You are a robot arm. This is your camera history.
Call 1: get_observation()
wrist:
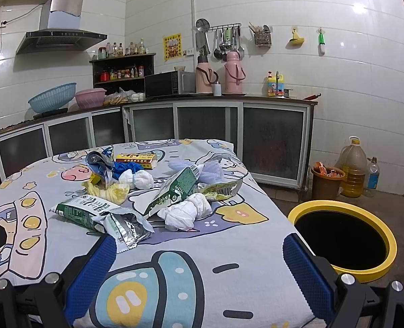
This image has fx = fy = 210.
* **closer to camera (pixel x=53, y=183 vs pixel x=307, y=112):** pixel x=53, y=183
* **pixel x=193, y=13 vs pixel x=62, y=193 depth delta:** 144.4 cm
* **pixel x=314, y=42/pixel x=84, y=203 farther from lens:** pixel x=314, y=42
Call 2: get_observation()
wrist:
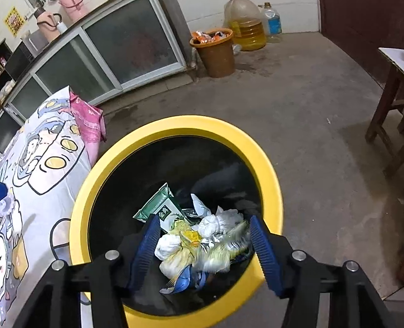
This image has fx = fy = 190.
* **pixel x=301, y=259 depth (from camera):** 6.9 cm
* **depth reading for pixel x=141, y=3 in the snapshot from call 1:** 212.7 cm
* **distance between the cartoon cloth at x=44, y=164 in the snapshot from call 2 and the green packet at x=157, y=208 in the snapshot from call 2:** 24.4 cm
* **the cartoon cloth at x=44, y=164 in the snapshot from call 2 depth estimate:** 28.1 cm
